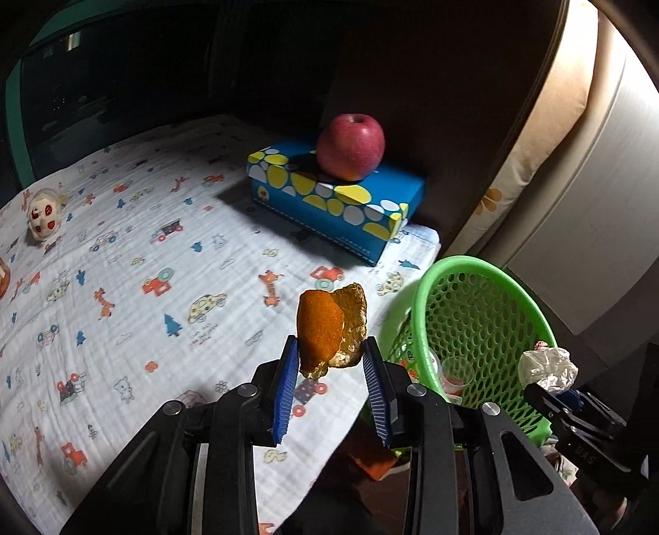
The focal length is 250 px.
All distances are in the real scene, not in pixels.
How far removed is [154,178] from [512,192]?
2.767 feet

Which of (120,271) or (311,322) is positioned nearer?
(311,322)

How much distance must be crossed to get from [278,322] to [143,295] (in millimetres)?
171

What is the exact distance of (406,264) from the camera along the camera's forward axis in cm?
34.9

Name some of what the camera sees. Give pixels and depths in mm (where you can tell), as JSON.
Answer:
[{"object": "blue tissue box", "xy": [330, 198], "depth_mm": 290}, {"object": "small doll-face toy", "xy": [43, 214]}, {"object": "red apple", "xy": [350, 147], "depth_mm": 255}, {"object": "green mesh basket", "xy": [531, 305]}]

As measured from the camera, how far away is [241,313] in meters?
0.26

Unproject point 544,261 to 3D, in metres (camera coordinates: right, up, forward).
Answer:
(0.559, 0.047, 0.483)

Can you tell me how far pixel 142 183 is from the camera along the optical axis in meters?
0.37

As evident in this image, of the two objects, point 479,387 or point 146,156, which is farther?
point 146,156

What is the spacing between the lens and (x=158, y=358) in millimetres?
206

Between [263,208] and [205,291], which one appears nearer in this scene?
[205,291]

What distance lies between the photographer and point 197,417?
6.6 centimetres

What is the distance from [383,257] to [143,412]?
0.35m

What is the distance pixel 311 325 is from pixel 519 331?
0.38 metres

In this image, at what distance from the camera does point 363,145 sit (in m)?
0.26

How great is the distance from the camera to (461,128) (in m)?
0.28

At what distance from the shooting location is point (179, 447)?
52mm

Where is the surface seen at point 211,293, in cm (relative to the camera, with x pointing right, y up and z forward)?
(-13.3, -1.5, 26.7)
